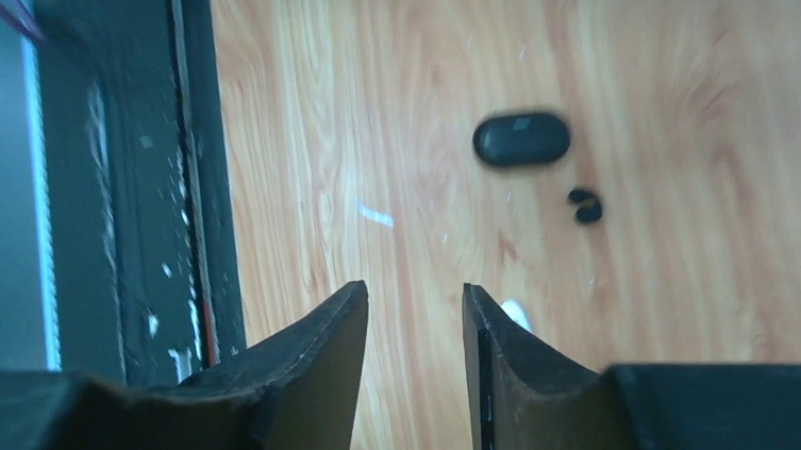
In the left-right direction, the small white fleck near (374,215) is displaced from the claw by 1.4 in to the left.
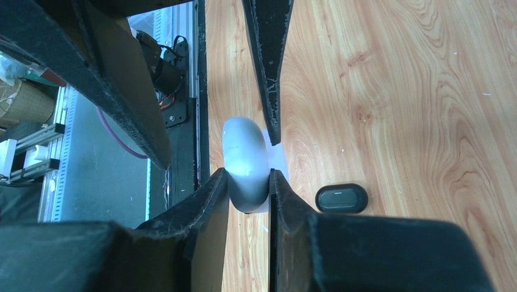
In the left-right direction, the case is displaced from the claw by 4.5 in to the right.
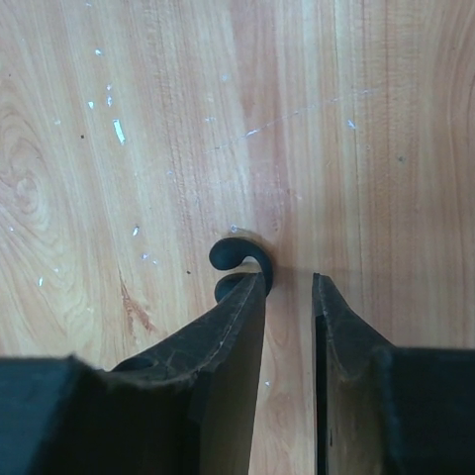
In the left-right direction, the small black roundish earbud near (236,265) is displaced from the claw by 0.7 in to the left.
